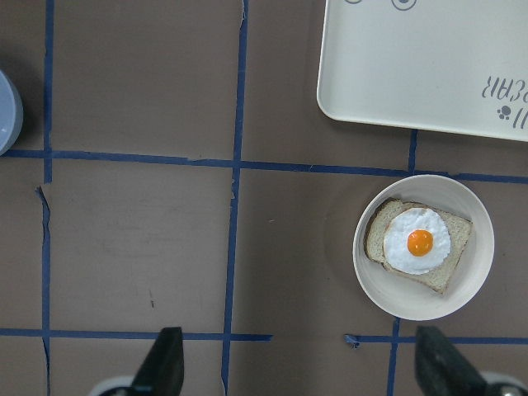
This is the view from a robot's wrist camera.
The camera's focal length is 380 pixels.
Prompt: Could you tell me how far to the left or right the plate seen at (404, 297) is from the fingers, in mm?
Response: right: 182 millimeters

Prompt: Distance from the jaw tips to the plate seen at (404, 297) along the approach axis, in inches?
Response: about 14.4 inches

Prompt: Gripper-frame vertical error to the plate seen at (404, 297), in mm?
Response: down: 120 millimeters

